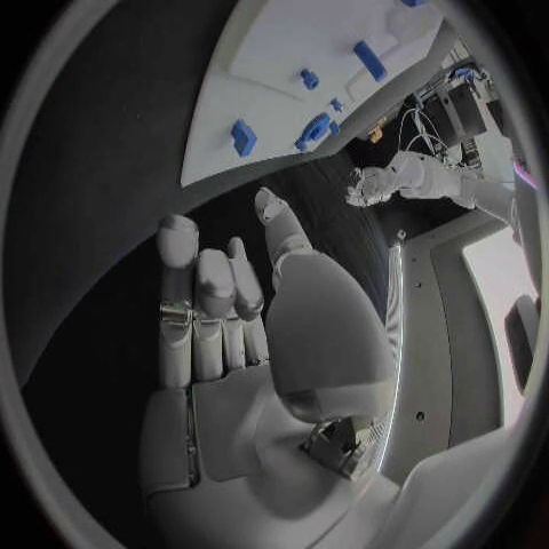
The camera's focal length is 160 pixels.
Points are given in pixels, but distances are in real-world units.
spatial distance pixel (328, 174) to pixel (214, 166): 159.7 centimeters
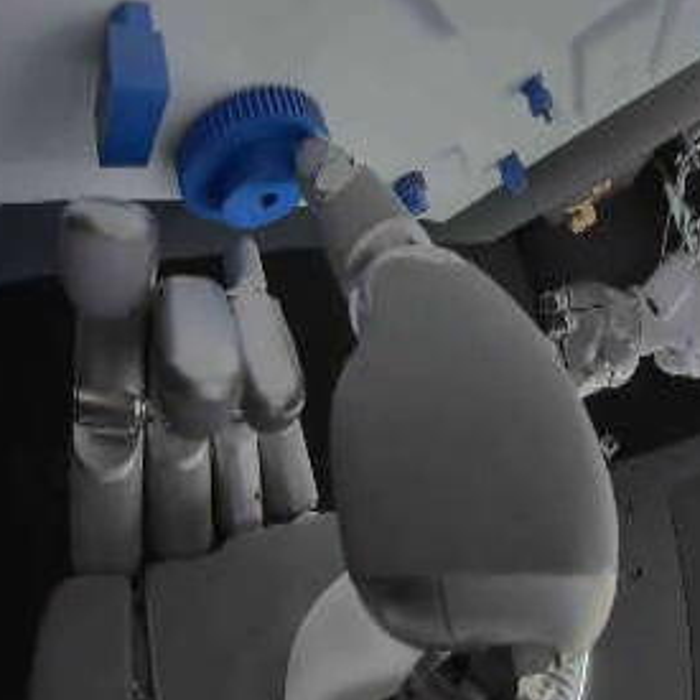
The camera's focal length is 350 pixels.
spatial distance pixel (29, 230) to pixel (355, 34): 13.6 centimeters
